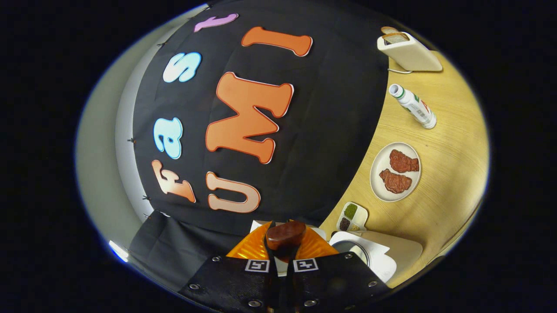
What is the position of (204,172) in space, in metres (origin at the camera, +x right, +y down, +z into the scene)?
(-0.361, 0.071, 0.593)

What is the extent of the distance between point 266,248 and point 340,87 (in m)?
0.576

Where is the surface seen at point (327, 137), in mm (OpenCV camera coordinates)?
(189, -100, 526)

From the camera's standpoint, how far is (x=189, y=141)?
0.524 m

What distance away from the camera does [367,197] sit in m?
0.426

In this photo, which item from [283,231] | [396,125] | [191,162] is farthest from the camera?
[191,162]

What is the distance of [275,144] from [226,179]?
0.295m

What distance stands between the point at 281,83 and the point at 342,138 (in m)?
0.343

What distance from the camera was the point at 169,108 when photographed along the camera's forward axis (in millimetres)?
451

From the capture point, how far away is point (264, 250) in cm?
8.4

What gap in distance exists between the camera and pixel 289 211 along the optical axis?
2.287ft

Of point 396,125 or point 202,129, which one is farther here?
point 202,129

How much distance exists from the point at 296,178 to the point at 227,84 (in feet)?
1.735

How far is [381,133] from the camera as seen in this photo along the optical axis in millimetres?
415

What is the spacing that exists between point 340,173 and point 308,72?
1.666 feet

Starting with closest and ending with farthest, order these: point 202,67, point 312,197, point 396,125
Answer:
point 396,125
point 202,67
point 312,197

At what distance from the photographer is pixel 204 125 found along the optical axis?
0.496 meters

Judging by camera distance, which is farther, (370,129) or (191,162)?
(191,162)

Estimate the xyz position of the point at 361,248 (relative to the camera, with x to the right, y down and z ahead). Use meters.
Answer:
(0.185, 0.228, 0.213)

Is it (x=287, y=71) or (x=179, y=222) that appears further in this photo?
(x=179, y=222)

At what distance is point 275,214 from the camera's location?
707 millimetres

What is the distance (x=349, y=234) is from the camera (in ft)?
0.901

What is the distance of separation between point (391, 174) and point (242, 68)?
0.658m
